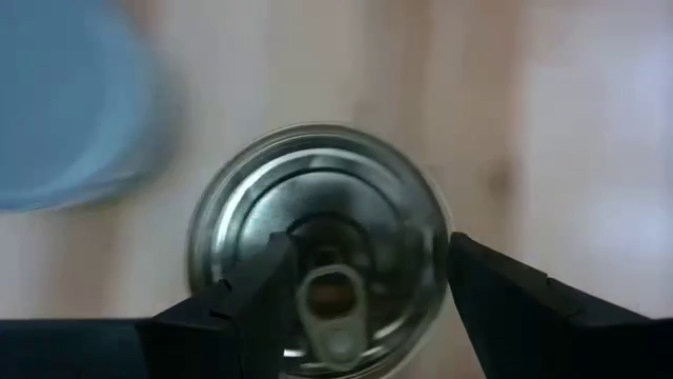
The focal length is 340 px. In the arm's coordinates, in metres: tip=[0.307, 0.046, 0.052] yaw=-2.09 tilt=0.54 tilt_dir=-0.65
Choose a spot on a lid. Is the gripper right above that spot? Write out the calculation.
Lid: pixel (320, 211)
Where the gripper would land: (360, 252)
Gap right in the picture ≈ -0.016 m
Gap up in the picture ≈ 0.016 m
Picture right, in the arm's axes = (cos(yaw), sin(yaw)) = (cos(-2.09), sin(-2.09)) = (-0.496, -0.868)
Picture up, in the arm's axes = (-sin(yaw), cos(yaw)) = (0.868, -0.496)
Move = gap right × picture right + gap up × picture up = -0.016 × (-0.496, -0.868) + 0.016 × (0.868, -0.496) = (0.022, 0.006) m
Target = tip + move = (0.307, 0.046) + (0.022, 0.006) = (0.329, 0.052) m
Distance to move = √(0.022² + 0.006²) = 0.023 m
Lined up (within 0.02 m)? 0.023 ≥ 0.02, so no
